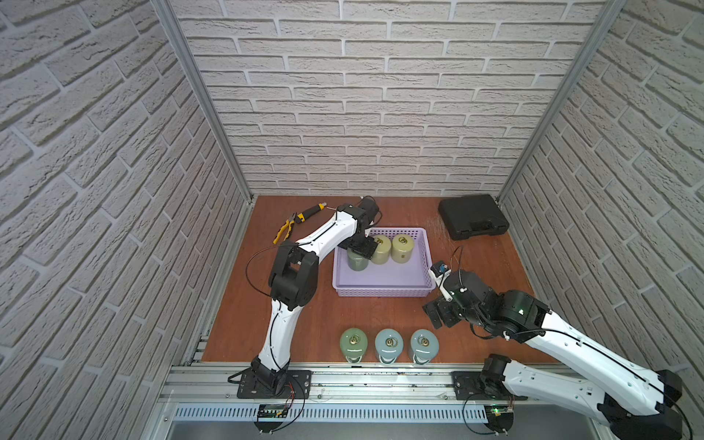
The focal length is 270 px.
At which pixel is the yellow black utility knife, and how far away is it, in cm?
(301, 217), 112.9 cm
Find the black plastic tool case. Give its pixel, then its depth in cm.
(474, 215), 108.8 cm
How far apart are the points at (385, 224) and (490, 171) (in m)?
0.514
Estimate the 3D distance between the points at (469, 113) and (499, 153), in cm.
24.4
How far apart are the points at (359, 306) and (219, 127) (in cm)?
81.8
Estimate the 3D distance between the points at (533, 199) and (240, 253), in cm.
116.9
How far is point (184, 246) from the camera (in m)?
0.820
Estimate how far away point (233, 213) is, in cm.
114.1
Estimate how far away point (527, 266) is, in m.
1.066
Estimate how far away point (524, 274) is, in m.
0.992
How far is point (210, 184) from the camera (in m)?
0.959
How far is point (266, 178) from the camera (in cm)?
118.5
